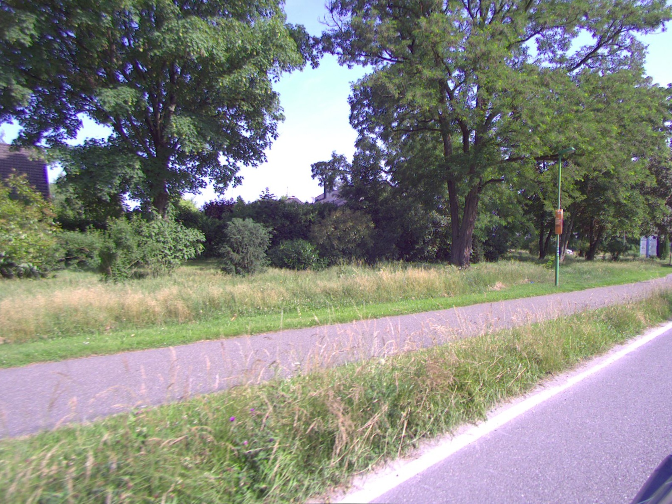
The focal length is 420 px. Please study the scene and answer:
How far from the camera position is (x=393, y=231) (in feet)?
84.3

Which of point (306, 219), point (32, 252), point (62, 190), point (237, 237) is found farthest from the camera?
point (306, 219)

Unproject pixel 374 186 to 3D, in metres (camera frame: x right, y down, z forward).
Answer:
(2.75, -4.49, 29.48)

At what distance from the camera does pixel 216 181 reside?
74.8 feet

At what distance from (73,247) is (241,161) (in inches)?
364

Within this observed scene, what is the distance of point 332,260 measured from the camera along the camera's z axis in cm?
1994

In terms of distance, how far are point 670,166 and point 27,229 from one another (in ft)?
116

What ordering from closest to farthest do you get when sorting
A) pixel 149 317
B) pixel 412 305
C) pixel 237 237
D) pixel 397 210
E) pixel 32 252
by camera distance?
1. pixel 149 317
2. pixel 412 305
3. pixel 32 252
4. pixel 237 237
5. pixel 397 210

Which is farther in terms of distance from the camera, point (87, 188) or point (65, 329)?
point (87, 188)

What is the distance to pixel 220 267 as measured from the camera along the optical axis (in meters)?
15.1

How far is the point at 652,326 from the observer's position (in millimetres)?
7978

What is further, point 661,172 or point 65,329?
point 661,172

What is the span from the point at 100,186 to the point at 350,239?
10.2 meters

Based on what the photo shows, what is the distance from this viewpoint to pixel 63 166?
1488cm

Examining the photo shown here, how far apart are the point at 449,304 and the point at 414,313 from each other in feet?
5.05

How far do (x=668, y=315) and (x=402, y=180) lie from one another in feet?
51.1

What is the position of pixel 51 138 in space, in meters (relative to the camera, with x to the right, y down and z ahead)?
(-12.03, -4.64, 17.99)

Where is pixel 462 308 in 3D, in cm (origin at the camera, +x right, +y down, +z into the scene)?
(306, 131, 995)

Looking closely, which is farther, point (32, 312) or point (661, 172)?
point (661, 172)

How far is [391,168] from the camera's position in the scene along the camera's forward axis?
30.7 metres

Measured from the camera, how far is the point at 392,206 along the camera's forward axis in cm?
2685

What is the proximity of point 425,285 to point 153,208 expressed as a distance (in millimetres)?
12347

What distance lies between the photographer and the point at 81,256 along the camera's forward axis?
459 inches
